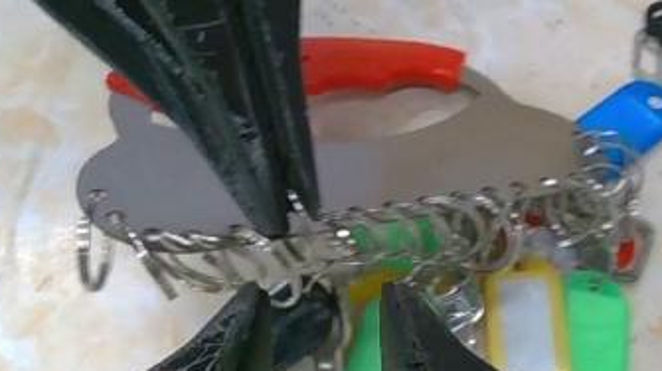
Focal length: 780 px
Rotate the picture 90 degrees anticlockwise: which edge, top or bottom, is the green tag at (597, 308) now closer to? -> top
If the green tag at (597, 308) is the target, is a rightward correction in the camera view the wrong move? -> no
